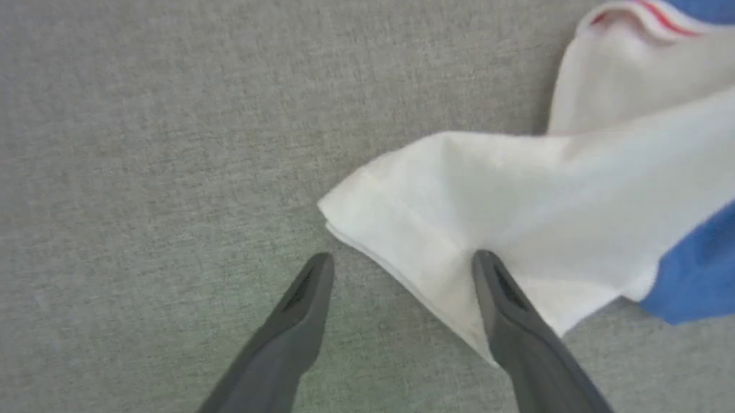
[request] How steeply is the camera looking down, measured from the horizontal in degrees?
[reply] 87
